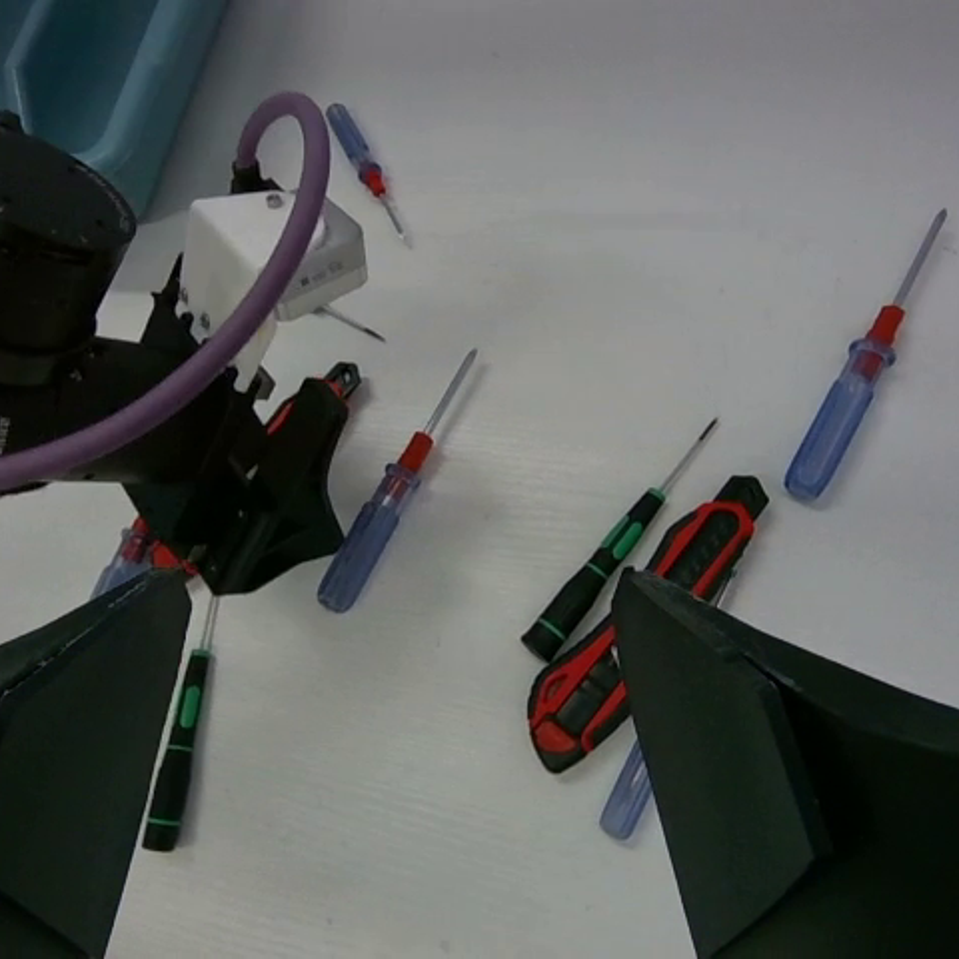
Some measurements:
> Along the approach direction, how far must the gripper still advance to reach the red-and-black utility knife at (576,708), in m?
0.066
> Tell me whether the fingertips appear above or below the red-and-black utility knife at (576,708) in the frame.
above
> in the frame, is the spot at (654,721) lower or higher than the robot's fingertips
lower
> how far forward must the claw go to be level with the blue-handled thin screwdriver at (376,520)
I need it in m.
0.164
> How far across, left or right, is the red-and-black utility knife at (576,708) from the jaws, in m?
right: 0.078
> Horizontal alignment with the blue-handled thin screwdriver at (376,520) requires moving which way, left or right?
left
